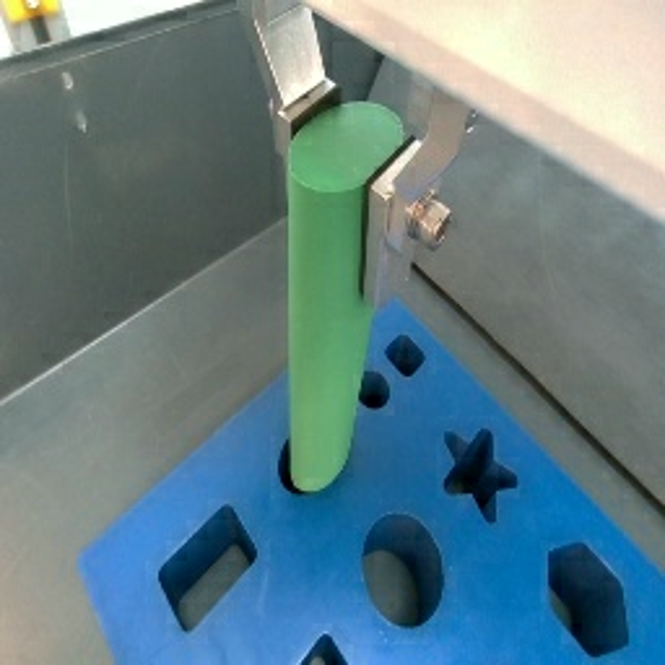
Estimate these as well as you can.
For my depth test, please say which of the spot at pixel (396, 468) and the spot at pixel (466, 172) is the farther object. Use a full sentence. Given the spot at pixel (396, 468) and the spot at pixel (466, 172), the farther one from the lens is the spot at pixel (466, 172).
Checking: how far is the spot at pixel (466, 172) from the spot at pixel (240, 458)? Use a full sentence. The actual distance between the spot at pixel (466, 172) and the spot at pixel (240, 458) is close to 27.2 cm.
how far away is the spot at pixel (603, 463) from the spot at pixel (396, 468)
Use a full sentence. The straight-line distance between the spot at pixel (396, 468) and the spot at pixel (603, 463) is 18.4 cm.
Camera-to-spot at pixel (154, 100) range? Use a full sentence. The spot at pixel (154, 100) appears at a camera distance of 29.2 cm.
Report the depth value at the spot at pixel (79, 271). Use a full sentence. From the lens, the spot at pixel (79, 271) is about 29.8 cm away.
Depth estimate for the spot at pixel (603, 463), please. Use a full sentence. The estimated depth of the spot at pixel (603, 463) from the camera is 30.5 cm.
What depth does the camera see the spot at pixel (248, 533) at? Use a full sentence. From the look of it, the spot at pixel (248, 533) is 21.2 cm from the camera.
Please tell me the depth of the spot at pixel (240, 458) as seen from the camera. Use a full sentence. Seen from the camera, the spot at pixel (240, 458) lies at a depth of 23.1 cm.
